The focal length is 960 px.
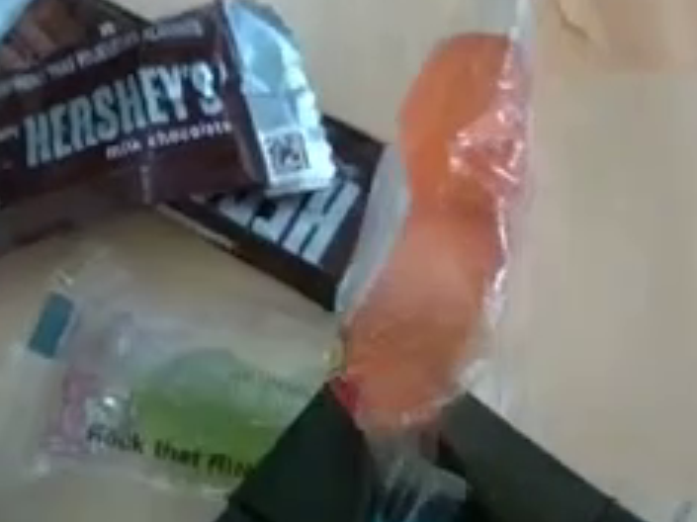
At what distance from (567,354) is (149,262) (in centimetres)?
6.5

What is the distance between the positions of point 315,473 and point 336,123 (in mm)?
83

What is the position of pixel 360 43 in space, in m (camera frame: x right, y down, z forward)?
(0.002, -0.037, 0.166)

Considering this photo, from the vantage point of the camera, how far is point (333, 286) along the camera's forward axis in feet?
0.474

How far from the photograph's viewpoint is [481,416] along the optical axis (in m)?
0.096

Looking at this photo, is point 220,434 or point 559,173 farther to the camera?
point 559,173

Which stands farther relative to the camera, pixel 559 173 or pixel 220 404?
pixel 559 173

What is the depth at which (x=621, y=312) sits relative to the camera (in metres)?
0.152

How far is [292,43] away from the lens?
150mm

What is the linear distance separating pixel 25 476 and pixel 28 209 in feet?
0.125

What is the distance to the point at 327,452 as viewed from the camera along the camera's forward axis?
3.35 inches

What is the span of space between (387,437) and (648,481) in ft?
0.207

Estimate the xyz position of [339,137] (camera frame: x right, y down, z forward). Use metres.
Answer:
(-0.002, -0.019, 0.152)

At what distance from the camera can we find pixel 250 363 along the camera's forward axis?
139mm

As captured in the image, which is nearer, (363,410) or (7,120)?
(363,410)

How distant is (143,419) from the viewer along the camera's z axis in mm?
134

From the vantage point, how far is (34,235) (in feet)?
0.455

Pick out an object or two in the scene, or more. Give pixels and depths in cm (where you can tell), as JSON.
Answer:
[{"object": "green sweet", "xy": [152, 410], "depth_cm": 13.4}, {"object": "clear wrapper", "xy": [434, 229]}]
